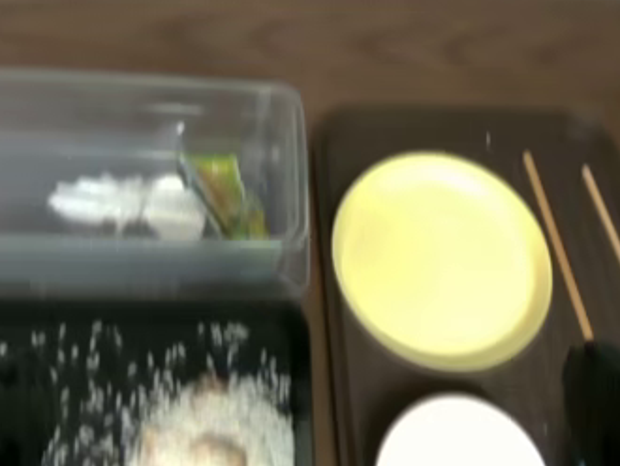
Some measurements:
<question>Give the straight-line distance between the pale yellow plate at (440,254) and the tool tip. [centimetres] Leave out the unit.</question>
<answer>44.1</answer>
